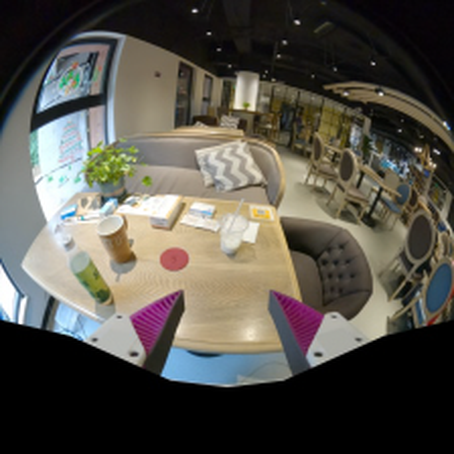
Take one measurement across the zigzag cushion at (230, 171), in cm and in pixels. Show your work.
True size ≈ 34.6 cm
Edges: (212, 179), (252, 162)
Apparent size = √((252 - 212)² + (179 - 162)²) = 43 px
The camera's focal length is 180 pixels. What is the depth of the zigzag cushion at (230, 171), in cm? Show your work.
Depth = focal length × true size / apparent size = 180 × 34.6 / 43 = 144.8 cm
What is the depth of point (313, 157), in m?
2.721
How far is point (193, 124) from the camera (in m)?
3.717
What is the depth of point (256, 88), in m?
3.798
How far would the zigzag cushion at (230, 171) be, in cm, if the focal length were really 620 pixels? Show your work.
Depth = focal length × true size / apparent size = 620 × 34.6 / 43 = 498.9 cm
